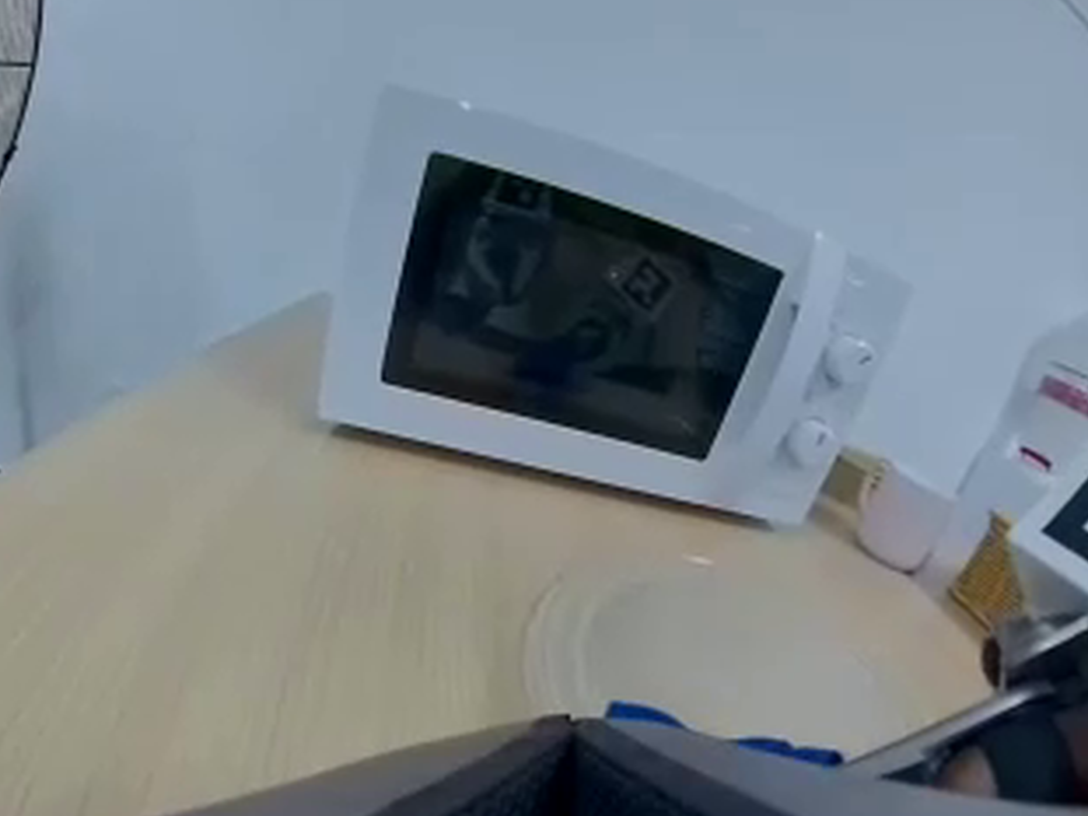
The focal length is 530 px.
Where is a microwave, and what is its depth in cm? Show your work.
Location: (550, 302)
Endpoints: (578, 475), (648, 167)
Size in pixels = √((648 - 578)² + (475 - 167)²) = 316 px
True size ≈ 23.4 cm
Depth = focal length · true size / size in pixels = 530 · 23.4 / 316 = 39.2 cm
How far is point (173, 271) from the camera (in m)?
0.911
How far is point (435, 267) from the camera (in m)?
0.346
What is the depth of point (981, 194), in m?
1.039
